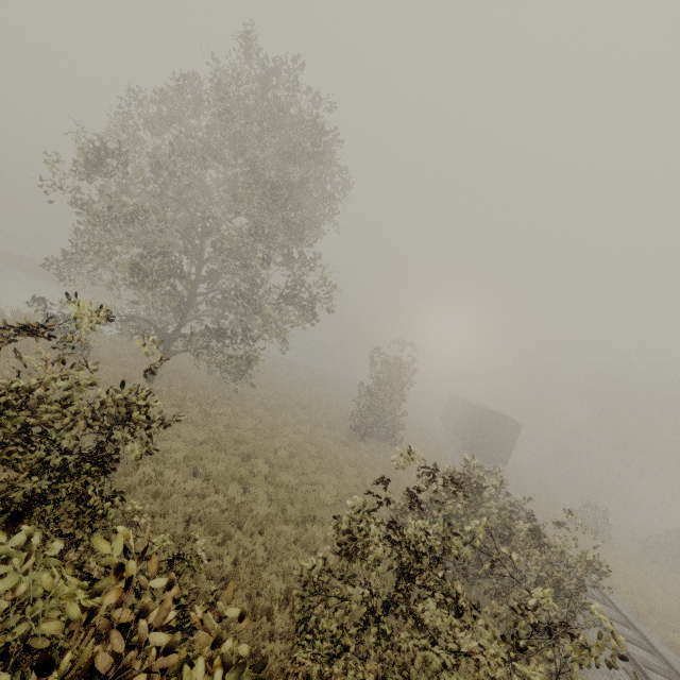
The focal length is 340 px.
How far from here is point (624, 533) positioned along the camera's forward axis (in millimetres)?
27969

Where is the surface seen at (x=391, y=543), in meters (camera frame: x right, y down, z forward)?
(0.75, 2.94, 4.92)

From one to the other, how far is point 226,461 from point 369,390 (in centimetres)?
1224

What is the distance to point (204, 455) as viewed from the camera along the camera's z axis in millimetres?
11453

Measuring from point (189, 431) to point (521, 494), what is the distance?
2490cm

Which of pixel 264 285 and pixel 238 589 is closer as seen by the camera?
pixel 238 589

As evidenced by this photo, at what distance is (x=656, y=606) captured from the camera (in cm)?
1490

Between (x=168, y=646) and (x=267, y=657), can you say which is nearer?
(x=168, y=646)

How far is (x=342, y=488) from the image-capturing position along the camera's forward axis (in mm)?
13656

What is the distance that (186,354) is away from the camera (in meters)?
25.9

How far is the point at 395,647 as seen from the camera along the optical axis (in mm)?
3465

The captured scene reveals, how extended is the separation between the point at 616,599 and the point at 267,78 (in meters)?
24.1

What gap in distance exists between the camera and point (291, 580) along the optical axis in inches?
297

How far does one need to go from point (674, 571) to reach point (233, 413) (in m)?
30.4

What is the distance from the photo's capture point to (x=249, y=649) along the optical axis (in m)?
2.72

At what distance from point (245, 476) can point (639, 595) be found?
19.0m

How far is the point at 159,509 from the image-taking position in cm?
803

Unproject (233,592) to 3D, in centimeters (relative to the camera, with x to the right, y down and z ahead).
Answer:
(-91, 214, 289)

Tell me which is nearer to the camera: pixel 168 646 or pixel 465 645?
pixel 168 646

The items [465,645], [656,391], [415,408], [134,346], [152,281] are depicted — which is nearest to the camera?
[465,645]

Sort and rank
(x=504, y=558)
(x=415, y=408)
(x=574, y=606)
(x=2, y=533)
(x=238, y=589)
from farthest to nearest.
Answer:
(x=415, y=408) → (x=504, y=558) → (x=574, y=606) → (x=238, y=589) → (x=2, y=533)
